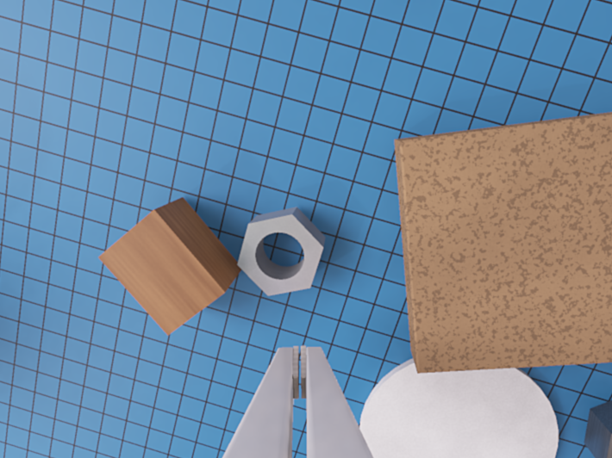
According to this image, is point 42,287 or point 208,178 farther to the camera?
point 42,287

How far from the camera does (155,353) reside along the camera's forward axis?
0.213 meters

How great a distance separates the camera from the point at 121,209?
196 millimetres

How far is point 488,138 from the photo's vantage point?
0.505 ft

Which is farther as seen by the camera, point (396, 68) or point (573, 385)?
point (573, 385)

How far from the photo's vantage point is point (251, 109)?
0.591 ft

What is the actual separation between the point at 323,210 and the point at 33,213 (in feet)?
0.449

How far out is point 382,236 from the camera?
188mm

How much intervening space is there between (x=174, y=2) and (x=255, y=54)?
0.126 feet

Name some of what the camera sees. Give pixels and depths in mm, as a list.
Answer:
- nut (271,271): 185 mm
- box (509,244): 162 mm
- coaster (459,417): 200 mm
- block (171,264): 168 mm

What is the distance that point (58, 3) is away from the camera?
0.177 m

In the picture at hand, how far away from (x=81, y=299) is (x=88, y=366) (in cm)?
3.7

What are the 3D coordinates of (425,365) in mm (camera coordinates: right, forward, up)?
(50, 177, -57)

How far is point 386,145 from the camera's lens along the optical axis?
0.178 m

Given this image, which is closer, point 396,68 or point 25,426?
point 396,68

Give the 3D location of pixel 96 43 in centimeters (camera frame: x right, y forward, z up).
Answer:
(-8.8, 18.0, 7.8)

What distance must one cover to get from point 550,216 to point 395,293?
7.0 cm

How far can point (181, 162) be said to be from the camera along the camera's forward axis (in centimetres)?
18.8
